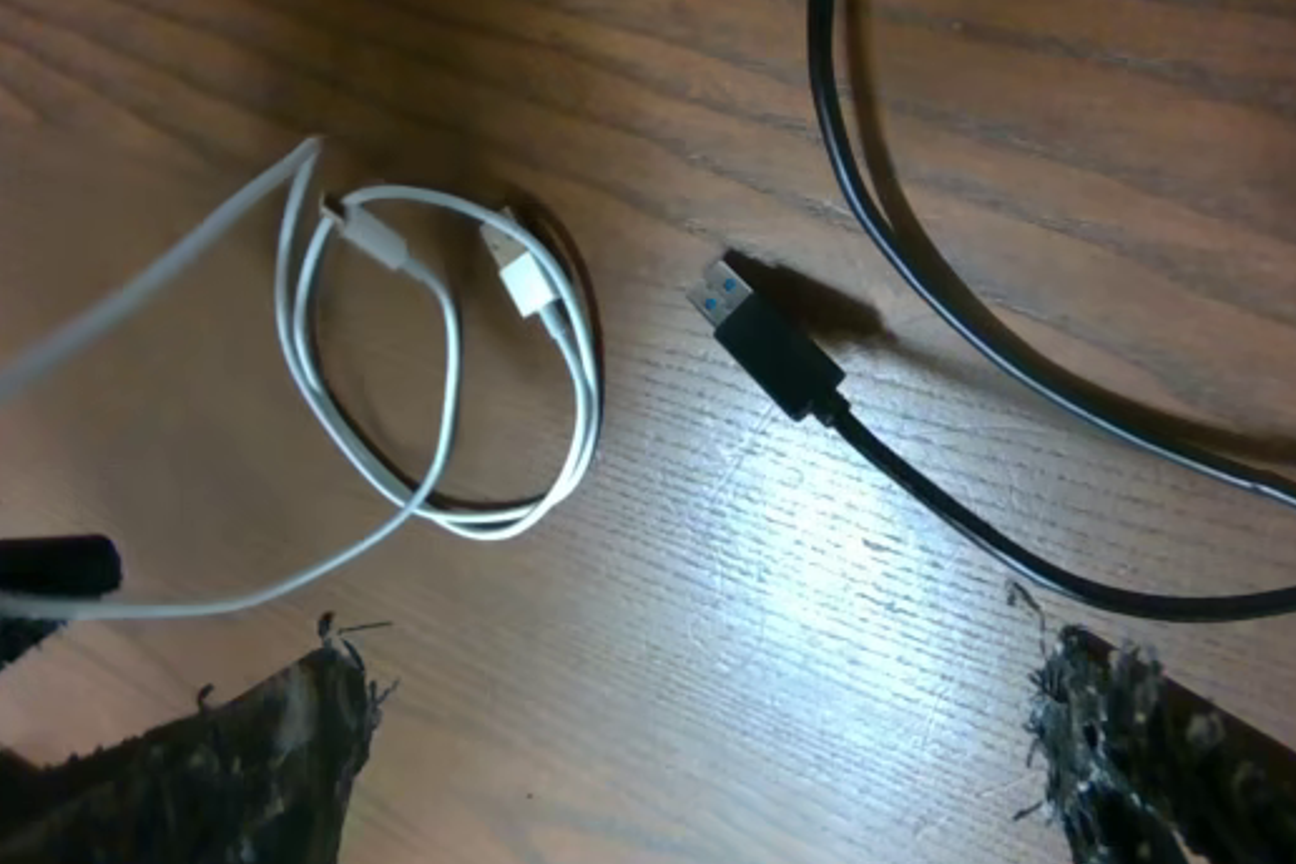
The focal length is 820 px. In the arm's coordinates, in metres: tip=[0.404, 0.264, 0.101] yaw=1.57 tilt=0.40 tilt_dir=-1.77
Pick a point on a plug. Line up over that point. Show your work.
Plug: pixel (767, 342)
Where the gripper would land: (846, 451)
Error right in the picture ≈ -0.019 m
Error up in the picture ≈ 0.022 m
Picture right, in the arm's axes = (cos(yaw), sin(yaw)) = (cos(1.57), sin(1.57)) = (0.001, 1.000)
Picture up, in the arm's axes = (-sin(yaw), cos(yaw)) = (-1.000, 0.001)
Move = error right × picture right + error up × picture up = -0.019 × (0.001, 1.000) + 0.022 × (-1.000, 0.001) = (-0.022, -0.019) m
New position = tip + move = (0.404, 0.264) + (-0.022, -0.019) = (0.382, 0.245) m
Length of the move = √((-0.022)² + (-0.019)²) = 0.029 m
Lined up already (within 0.02 m)? 0.029 ≥ 0.02, so no
